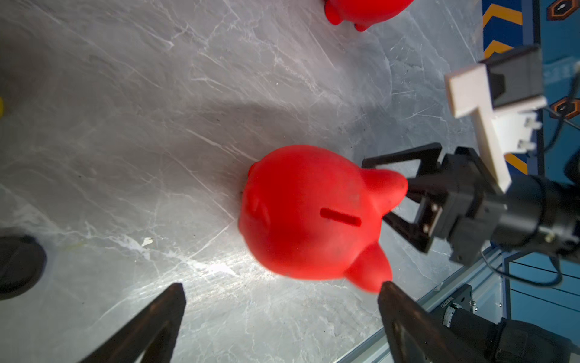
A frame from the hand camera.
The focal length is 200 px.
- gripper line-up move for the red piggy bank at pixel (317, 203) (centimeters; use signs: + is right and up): 2.0, 2.0
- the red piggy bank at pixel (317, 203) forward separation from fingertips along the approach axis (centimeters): 4.1
